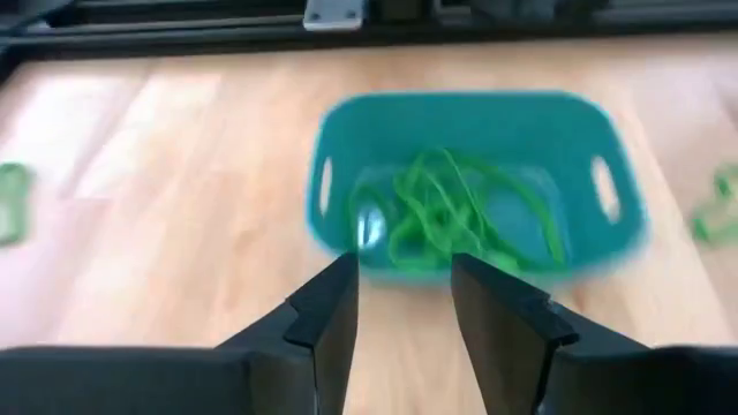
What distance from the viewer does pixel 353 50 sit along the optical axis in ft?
1.081

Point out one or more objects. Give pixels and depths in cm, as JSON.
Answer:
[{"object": "teal basket", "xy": [473, 185], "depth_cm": 24.1}]

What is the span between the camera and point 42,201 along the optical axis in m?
0.271

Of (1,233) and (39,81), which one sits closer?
(1,233)

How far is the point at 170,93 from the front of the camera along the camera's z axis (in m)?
0.320

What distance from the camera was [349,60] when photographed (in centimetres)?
32.3

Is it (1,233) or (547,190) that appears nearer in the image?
(547,190)

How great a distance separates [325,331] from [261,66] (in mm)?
318

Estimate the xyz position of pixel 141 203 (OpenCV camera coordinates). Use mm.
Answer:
(-164, -5, 263)

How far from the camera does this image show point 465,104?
8.48 inches

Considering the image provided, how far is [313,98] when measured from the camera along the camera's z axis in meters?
0.303

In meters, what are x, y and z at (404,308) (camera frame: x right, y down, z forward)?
(0.018, 0.055, 0.212)

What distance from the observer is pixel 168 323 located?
0.713 feet

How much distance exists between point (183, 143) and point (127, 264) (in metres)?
0.101

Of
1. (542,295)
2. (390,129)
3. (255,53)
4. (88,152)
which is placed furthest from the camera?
(255,53)

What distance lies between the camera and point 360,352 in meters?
0.201

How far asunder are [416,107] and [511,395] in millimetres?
176

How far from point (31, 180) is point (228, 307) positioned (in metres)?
0.202
